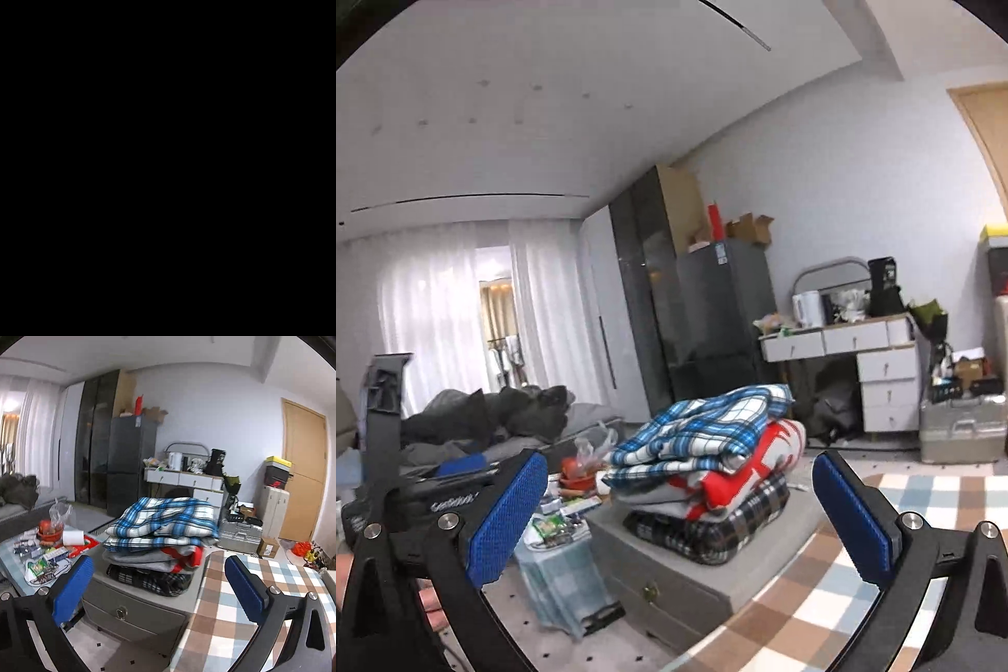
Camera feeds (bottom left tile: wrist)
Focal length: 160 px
Measured from the camera, the white desk at (x=184, y=480) is 175 centimetres away.
The silver case at (x=241, y=535) has a depth from the camera of 143 centimetres.
Between the spot at (x=232, y=419) and the checked cloth at (x=219, y=611), the one closer to the camera is the checked cloth at (x=219, y=611).
The estimated depth of the spot at (x=250, y=586) from the camera is 7 centimetres.
From the viewpoint of this photo, the spot at (x=159, y=396) is 196 centimetres away.
